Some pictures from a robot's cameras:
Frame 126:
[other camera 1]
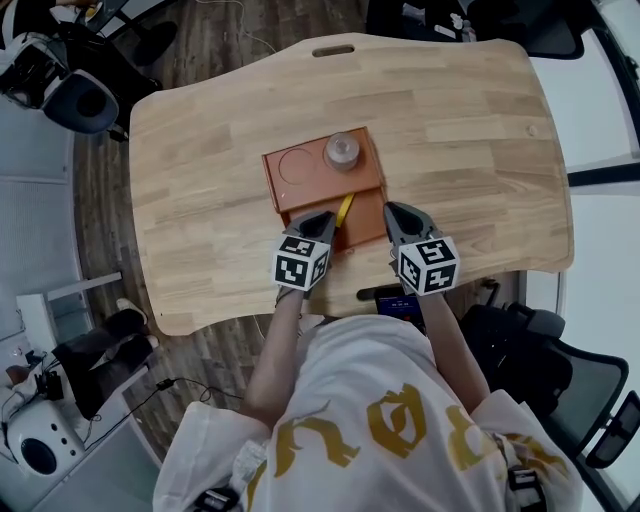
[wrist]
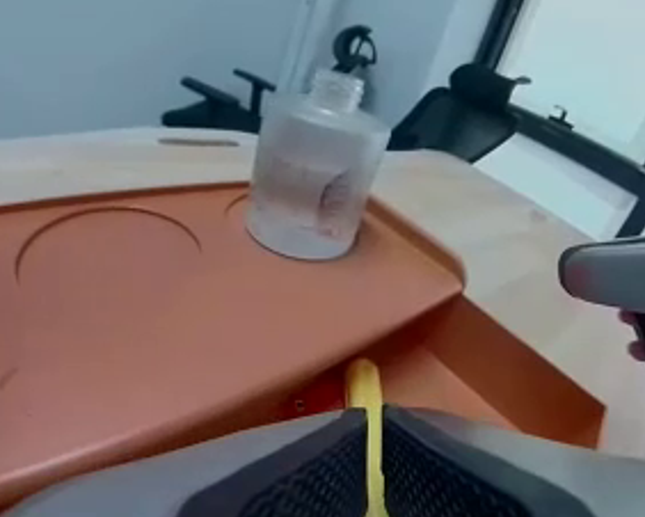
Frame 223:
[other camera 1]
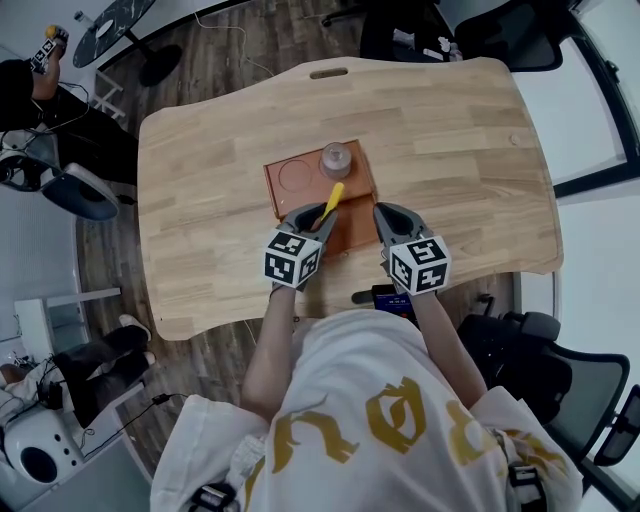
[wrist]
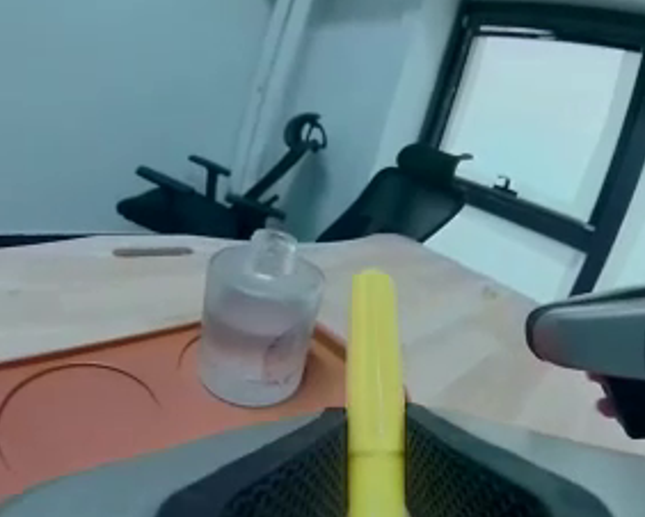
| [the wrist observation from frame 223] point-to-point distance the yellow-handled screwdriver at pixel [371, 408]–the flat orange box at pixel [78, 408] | 14.9 cm |
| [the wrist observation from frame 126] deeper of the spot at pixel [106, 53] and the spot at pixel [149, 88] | the spot at pixel [149, 88] |
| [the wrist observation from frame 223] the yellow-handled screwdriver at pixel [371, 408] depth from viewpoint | 10.3 cm |
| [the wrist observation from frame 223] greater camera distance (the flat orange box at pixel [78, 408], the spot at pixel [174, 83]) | the spot at pixel [174, 83] |
